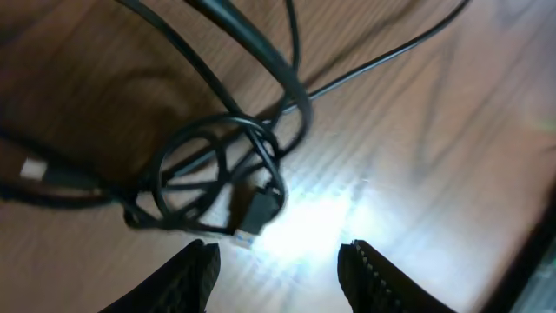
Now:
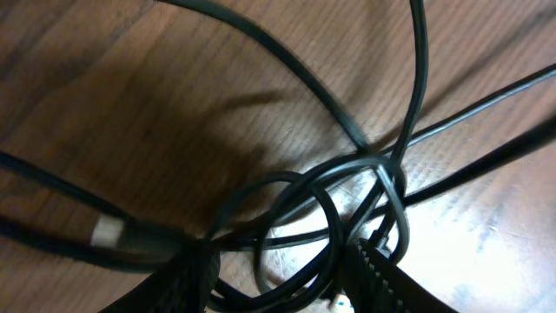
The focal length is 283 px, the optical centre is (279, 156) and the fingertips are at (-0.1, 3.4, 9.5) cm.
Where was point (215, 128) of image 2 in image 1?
[132, 91]
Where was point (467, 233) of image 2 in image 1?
[346, 184]
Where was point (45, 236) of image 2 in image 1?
out of view
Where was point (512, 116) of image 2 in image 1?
[375, 92]
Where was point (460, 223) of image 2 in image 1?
[339, 176]
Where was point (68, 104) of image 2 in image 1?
[0, 63]
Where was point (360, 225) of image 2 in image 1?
[249, 172]
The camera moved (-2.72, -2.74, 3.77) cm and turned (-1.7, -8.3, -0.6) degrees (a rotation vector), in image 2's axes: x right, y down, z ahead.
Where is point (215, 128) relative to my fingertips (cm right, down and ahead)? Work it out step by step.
Same point in image 1: (132, 91)
Lens distortion: small
With the camera's turn undone = (132, 91) rotated by (1.7, 8.3, 0.6) degrees = (181, 85)
Disparity in y = 85 - 128 = -43 px
Pixels from centre = 85 - 156 = -71 px
Depth = (focal length · move down - pixels from centre · move ahead) / disparity = (283 · (-2.74) - (-71) · 3.77) / (-43) = (-775.42 - (-267.67)) / (-43) = -507.75 / (-43) = 11.8 cm
Right of the camera = (x - centre x) · depth / focal length = (215 - 279) · 11.8 / 283 = -2.7 cm
Down from the camera = (y - centre y) · depth / focal length = (128 - 156) · 11.8 / 283 = -1.2 cm
From the fingertips = (right, down, depth) - fingertips = (-2.7, -1.2, 11.8) - (-0.1, 3.4, 9.5) = (-2.6, -4.6, 2.3) cm
Between the fingers? no
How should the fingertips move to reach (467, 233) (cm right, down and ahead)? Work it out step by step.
Same point in image 1: (346, 184)
Lens distortion: small
With the camera's turn undone = (346, 184) rotated by (1.7, 8.3, 0.6) degrees = (391, 178)
Disparity in x = 391 - 467 = -76 px
Pixels from centre = 391 - 279 = 112 px
Depth = (focal length · move right - pixels from centre · move ahead) / disparity = (283 · (-2.72) - 112 · 3.77) / (-76) = (-769.76 - 422.24) / (-76) = -1192 / (-76) = 15.7 cm
Right of the camera ≈ 10.6 cm
Down from the camera ≈ 4.3 cm
From the fingertips = (right, down, depth) - fingertips = (10.6, 4.3, 15.7) - (-0.1, 3.4, 9.5) = (10.7, 0.9, 6.2) cm
Between the fingers? no
